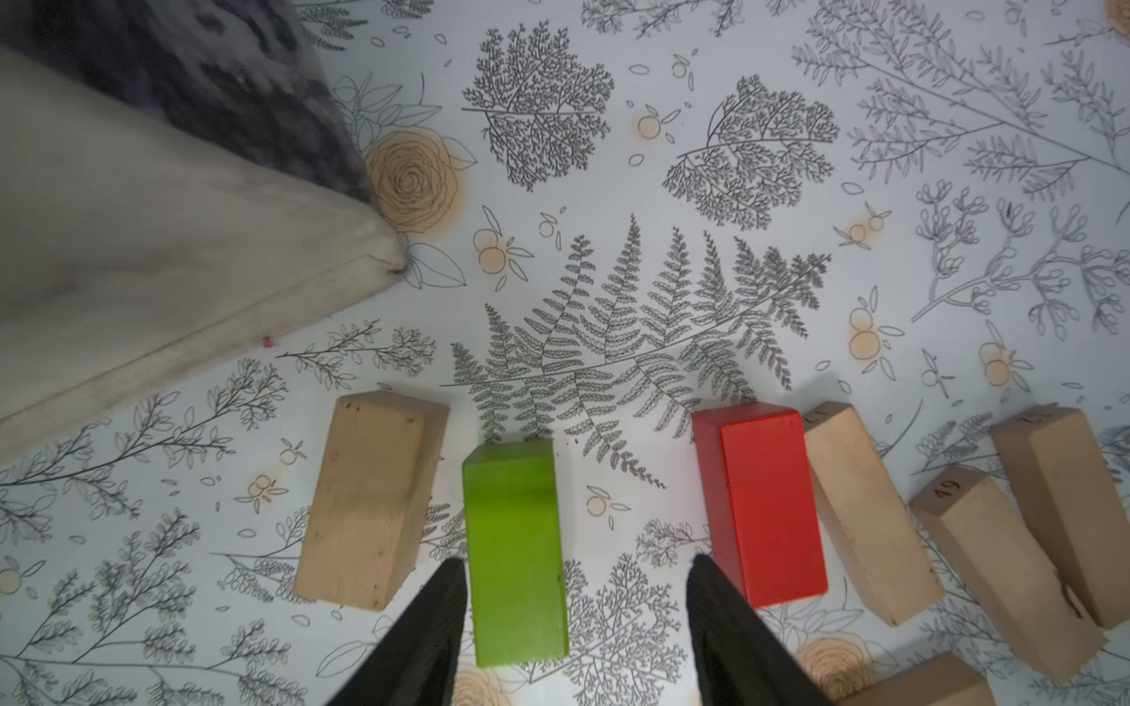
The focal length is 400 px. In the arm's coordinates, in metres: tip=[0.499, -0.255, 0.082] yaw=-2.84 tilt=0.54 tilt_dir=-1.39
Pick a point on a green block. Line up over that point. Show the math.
Green block: at (508, 472)
Spot straight below the gripper: (563, 524)
Offset right in the picture ≈ -0.018 m
Offset up in the picture ≈ 0.016 m
Picture right, in the arm's axes = (cos(yaw), sin(yaw)) = (cos(-2.84), sin(-2.84)) = (-0.955, -0.297)
Picture up, in the arm's axes = (-sin(yaw), cos(yaw)) = (0.297, -0.955)
Move = offset right × picture right + offset up × picture up = -0.018 × (-0.955, -0.297) + 0.016 × (0.297, -0.955) = (0.022, -0.010) m
Target = tip + move = (0.499, -0.255) + (0.022, -0.010) = (0.521, -0.265) m
Length of the move = √(0.022² + (-0.010)²) = 0.024 m
Lined up already (within 0.02 m)? 0.024 ≥ 0.02, so no
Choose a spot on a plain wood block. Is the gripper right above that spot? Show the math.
Plain wood block: at (986, 542)
Spot straight below the gripper: (563, 524)
Offset right in the picture ≈ 0.160 m
Offset up in the picture ≈ -0.014 m
Picture right, in the arm's axes = (cos(yaw), sin(yaw)) = (cos(-2.84), sin(-2.84)) = (-0.955, -0.297)
Picture up, in the arm's axes = (-sin(yaw), cos(yaw)) = (0.297, -0.955)
Move = offset right × picture right + offset up × picture up = 0.160 × (-0.955, -0.297) + (-0.014) × (0.297, -0.955) = (-0.157, -0.034) m
Target = tip + move = (0.499, -0.255) + (-0.157, -0.034) = (0.342, -0.289) m
Length of the move = √((-0.157)² + (-0.034)²) = 0.161 m
Lined up (within 0.02 m)? 0.161 ≥ 0.02, so no
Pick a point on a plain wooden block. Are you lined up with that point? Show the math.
Plain wooden block: at (861, 508)
Spot straight below the gripper: (563, 524)
Offset right in the picture ≈ 0.111 m
Offset up in the picture ≈ -0.001 m
Picture right, in the arm's axes = (cos(yaw), sin(yaw)) = (cos(-2.84), sin(-2.84)) = (-0.955, -0.297)
Picture up, in the arm's axes = (-sin(yaw), cos(yaw)) = (0.297, -0.955)
Move = offset right × picture right + offset up × picture up = 0.111 × (-0.955, -0.297) + (-0.001) × (0.297, -0.955) = (-0.106, -0.032) m
Target = tip + move = (0.499, -0.255) + (-0.106, -0.032) = (0.393, -0.287) m
Length of the move = √((-0.106)² + (-0.032)²) = 0.111 m
Lined up (within 0.02 m)? 0.111 ≥ 0.02, so no
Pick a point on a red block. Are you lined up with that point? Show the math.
Red block: at (747, 437)
Spot straight below the gripper: (563, 524)
Offset right in the picture ≈ 0.061 m
Offset up in the picture ≈ 0.026 m
Picture right, in the arm's axes = (cos(yaw), sin(yaw)) = (cos(-2.84), sin(-2.84)) = (-0.955, -0.297)
Picture up, in the arm's axes = (-sin(yaw), cos(yaw)) = (0.297, -0.955)
Move = offset right × picture right + offset up × picture up = 0.061 × (-0.955, -0.297) + 0.026 × (0.297, -0.955) = (-0.051, -0.043) m
Target = tip + move = (0.499, -0.255) + (-0.051, -0.043) = (0.448, -0.298) m
Length of the move = √((-0.051)² + (-0.043)²) = 0.067 m
Lined up (within 0.02 m)? 0.067 ≥ 0.02, so no
